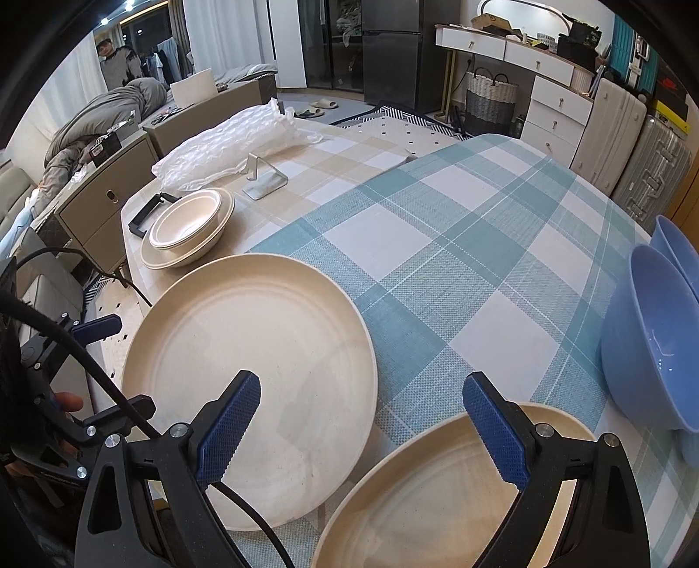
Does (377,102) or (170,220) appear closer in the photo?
(170,220)

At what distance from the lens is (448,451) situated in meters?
0.137

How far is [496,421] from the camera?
7.7cm

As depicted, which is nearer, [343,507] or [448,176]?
[343,507]

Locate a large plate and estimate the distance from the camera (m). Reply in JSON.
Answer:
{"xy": [299, 371], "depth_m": 0.182}

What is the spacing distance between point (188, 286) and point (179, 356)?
6.2 cm

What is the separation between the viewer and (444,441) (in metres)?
0.133

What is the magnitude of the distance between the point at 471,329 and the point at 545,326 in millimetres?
76

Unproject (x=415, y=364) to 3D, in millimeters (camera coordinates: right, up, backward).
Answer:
(40, -45, -189)

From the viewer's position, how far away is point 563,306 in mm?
208

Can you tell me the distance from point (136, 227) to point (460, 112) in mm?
2115

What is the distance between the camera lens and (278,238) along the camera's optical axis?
0.856 feet

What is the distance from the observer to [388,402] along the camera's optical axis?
0.581ft

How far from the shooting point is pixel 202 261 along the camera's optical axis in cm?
37.5

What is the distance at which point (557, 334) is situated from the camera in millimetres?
193

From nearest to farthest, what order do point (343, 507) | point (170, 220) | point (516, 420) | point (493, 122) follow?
point (516, 420)
point (343, 507)
point (170, 220)
point (493, 122)

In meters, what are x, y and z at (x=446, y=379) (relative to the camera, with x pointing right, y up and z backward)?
(0.062, -0.056, -0.183)

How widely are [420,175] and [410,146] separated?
1.275 meters
